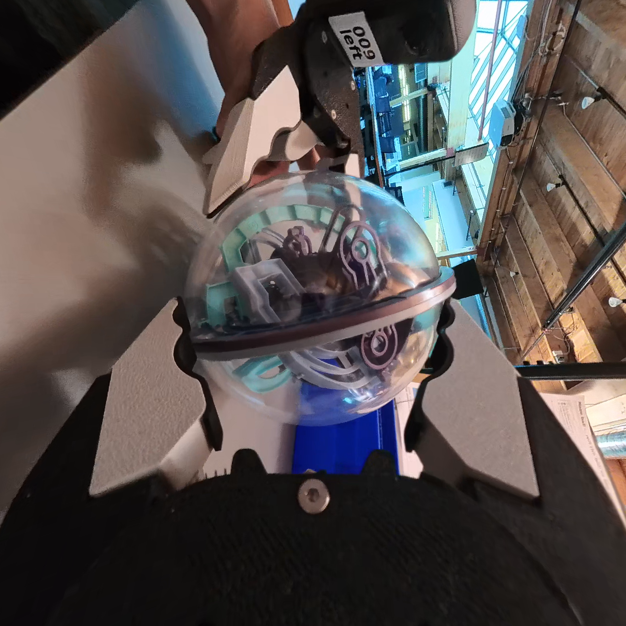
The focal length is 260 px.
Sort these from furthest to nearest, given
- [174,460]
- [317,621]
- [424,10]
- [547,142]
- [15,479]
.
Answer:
[547,142]
[424,10]
[15,479]
[174,460]
[317,621]

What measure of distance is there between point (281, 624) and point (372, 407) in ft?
0.326

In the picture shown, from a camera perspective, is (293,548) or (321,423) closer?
(293,548)

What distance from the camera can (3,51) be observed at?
6.28 inches

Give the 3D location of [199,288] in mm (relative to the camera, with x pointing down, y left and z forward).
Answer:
(-12, 53, 124)

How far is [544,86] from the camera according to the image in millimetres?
4151

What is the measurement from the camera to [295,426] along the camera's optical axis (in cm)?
32.4

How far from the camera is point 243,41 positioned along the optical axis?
0.179 meters

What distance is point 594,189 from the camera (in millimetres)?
3357

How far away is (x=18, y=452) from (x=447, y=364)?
0.161 metres

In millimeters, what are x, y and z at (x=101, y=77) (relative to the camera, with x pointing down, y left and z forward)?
(-134, 120, 149)

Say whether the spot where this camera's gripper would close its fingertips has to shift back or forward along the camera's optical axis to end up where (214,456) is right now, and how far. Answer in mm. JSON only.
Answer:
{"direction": "forward", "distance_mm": 40}

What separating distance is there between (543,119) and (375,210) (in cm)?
630.3

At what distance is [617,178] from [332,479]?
5234 millimetres

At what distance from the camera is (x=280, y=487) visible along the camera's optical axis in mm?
51

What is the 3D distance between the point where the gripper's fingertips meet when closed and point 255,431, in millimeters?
165

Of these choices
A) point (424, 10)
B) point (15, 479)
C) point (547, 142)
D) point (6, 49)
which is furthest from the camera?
point (547, 142)

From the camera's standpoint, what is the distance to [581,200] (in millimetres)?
3936

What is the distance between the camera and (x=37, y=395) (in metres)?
0.108

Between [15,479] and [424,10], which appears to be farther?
[424,10]

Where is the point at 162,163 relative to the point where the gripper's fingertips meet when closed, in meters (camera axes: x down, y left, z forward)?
(-0.089, 0.104, 0.029)

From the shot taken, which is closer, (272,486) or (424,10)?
(272,486)

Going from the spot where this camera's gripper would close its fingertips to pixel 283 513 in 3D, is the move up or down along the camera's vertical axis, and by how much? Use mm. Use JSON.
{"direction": "down", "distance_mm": 50}

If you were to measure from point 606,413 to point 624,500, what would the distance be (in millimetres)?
1786

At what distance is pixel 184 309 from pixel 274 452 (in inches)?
8.38

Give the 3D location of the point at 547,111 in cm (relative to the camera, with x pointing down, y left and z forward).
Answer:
(-325.5, -378.8, 424.7)

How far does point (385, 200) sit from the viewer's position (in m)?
0.131
